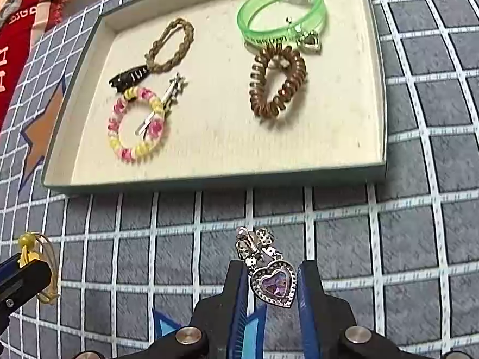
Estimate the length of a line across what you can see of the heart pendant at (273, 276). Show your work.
Real size: about 1.8 cm
Opposite edges: (267, 302), (279, 259)
Size in the image = sqrt((279 - 267)^2 + (302 - 259)^2) = 45 px
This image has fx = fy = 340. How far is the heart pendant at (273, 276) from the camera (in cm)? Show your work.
Distance = focal length * real size / size in the image = 340 * 1.8 / 45 = 13.6 cm
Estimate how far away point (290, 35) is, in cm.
22.7
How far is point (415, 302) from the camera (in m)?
0.167
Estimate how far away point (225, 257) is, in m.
0.213
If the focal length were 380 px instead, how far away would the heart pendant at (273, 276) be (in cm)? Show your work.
Distance = focal length * real size / size in the image = 380 * 1.8 / 45 = 15.2 cm
